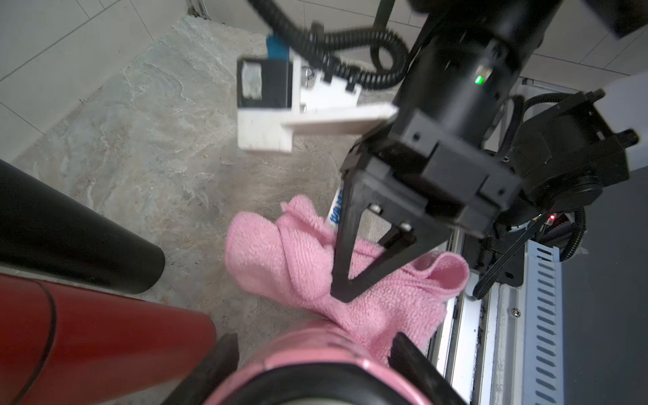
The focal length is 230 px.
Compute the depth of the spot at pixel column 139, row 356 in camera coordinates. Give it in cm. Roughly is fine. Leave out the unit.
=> 15
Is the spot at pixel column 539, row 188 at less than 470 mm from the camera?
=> Yes
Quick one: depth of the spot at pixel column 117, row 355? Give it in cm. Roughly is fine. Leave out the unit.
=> 14
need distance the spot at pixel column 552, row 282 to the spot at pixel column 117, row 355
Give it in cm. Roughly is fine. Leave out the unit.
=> 45
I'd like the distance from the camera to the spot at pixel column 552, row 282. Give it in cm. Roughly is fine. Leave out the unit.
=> 29
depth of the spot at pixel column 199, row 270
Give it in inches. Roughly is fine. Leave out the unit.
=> 12
